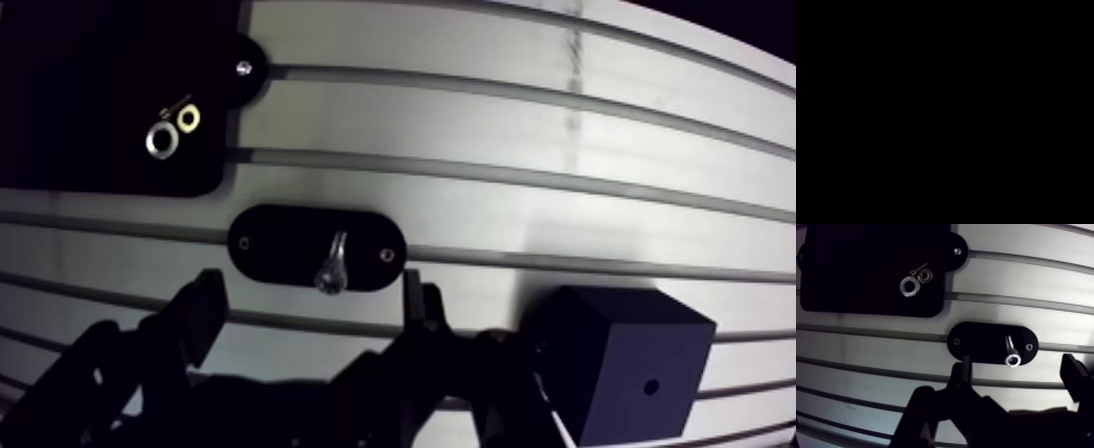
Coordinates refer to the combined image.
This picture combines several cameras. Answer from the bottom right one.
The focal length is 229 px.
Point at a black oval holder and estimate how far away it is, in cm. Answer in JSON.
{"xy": [980, 341], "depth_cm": 25.2}
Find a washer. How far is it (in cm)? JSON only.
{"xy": [909, 285], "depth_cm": 24.7}
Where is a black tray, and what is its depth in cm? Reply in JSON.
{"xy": [858, 266], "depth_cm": 24.1}
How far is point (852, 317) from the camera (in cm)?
26.0
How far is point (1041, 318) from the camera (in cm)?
26.2
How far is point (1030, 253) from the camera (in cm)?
24.8
